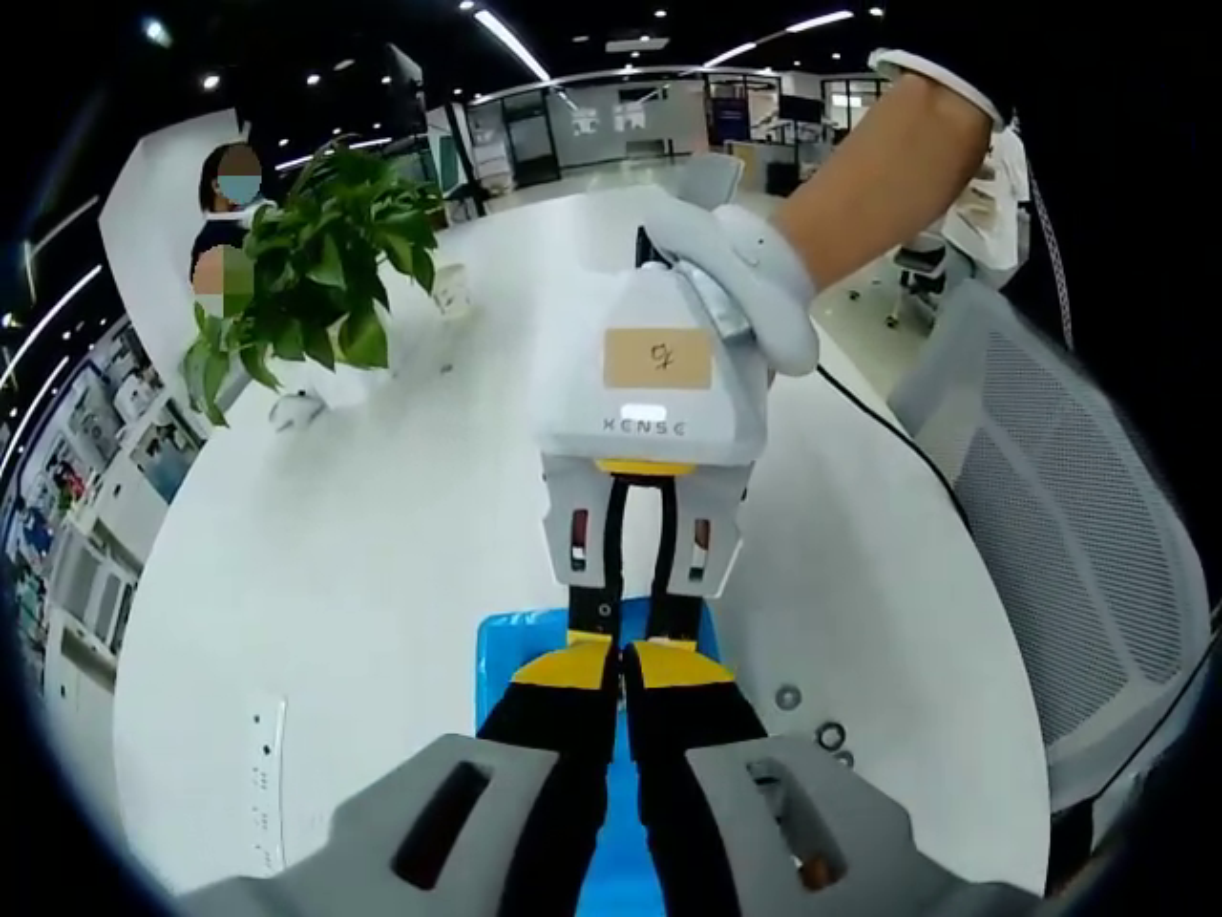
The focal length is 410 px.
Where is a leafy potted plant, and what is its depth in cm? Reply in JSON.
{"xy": [308, 295], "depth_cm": 30.9}
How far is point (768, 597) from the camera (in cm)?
23.8
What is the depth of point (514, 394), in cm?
42.2
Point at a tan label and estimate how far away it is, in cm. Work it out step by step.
Location: (642, 358)
Edge pixels: (604, 359), (711, 359)
Size in the image = 711 - 604 = 107 px
Actual size: about 2.5 cm
Depth = focal length * actual size / size in the image = 410 * 2.5 / 107 = 9.6 cm
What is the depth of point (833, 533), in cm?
26.0
